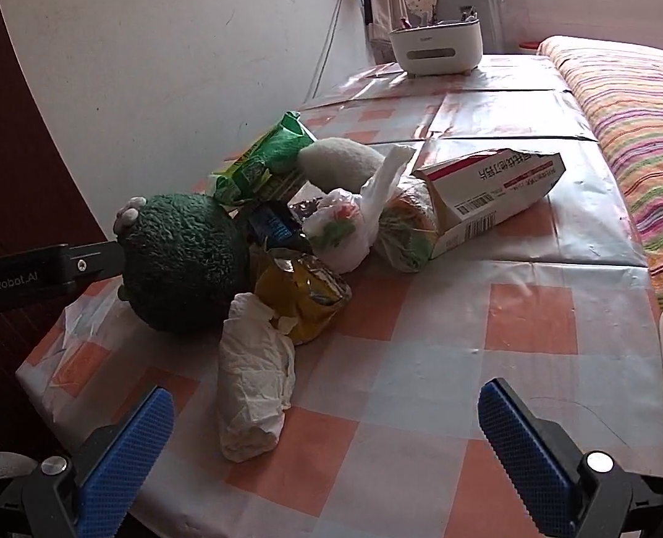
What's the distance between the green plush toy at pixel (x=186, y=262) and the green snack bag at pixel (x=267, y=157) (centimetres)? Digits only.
10.2
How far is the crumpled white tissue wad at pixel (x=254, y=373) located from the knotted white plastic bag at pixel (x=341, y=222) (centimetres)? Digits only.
9.7
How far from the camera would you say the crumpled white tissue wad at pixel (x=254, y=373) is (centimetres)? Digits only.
19.3
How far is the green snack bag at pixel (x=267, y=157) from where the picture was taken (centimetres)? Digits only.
28.0
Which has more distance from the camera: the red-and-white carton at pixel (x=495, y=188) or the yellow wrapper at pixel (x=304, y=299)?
red-and-white carton
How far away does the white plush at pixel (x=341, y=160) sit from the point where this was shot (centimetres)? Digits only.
30.7
